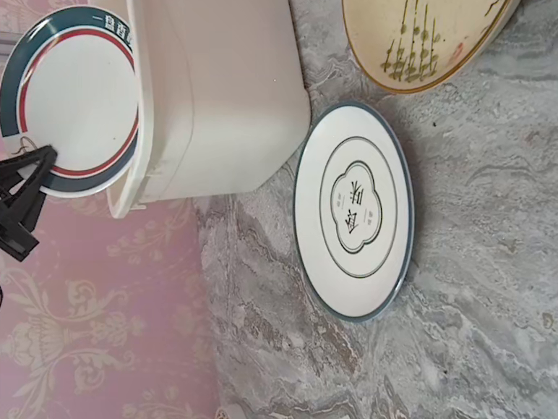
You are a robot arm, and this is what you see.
What's the camera's distance to the spot at <78, 177>? -> 52.4 cm
Please report the distance between the lens and the spot at <546, 16>. -> 28.6 cm
Straight-line distance, the spot at <279, 176> to the spot at <546, 16>? -> 34.7 cm
Which has the larger distance to the camera, the spot at <147, 146> or the spot at <456, 210>? -> the spot at <147, 146>
Which is the more distant of the spot at <418, 318> and the spot at <543, 130>? -> the spot at <418, 318>
Report the point-to-point distance between the spot at <147, 146> and the spot at <78, 177>. -> 13.7 cm
Determine whether the spot at <279, 176> is positioned at a distance of less than 130 cm from the camera. -> yes
